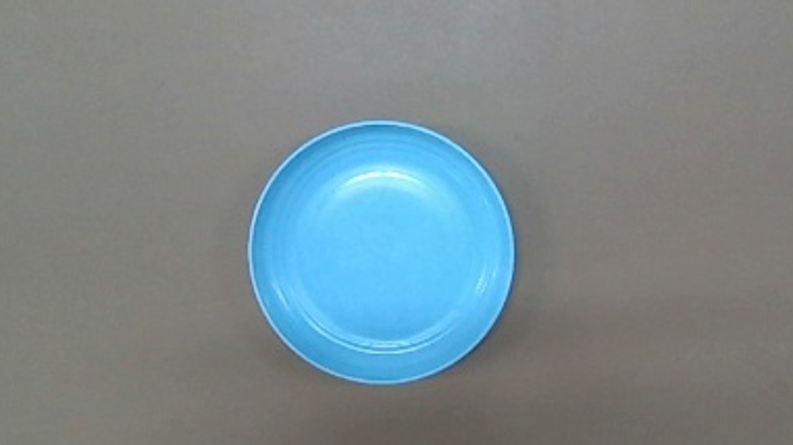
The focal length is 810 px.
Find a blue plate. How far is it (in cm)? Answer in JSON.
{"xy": [381, 233], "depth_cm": 61.7}
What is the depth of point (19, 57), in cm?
61.2
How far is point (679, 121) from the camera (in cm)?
61.7
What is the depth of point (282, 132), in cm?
61.7
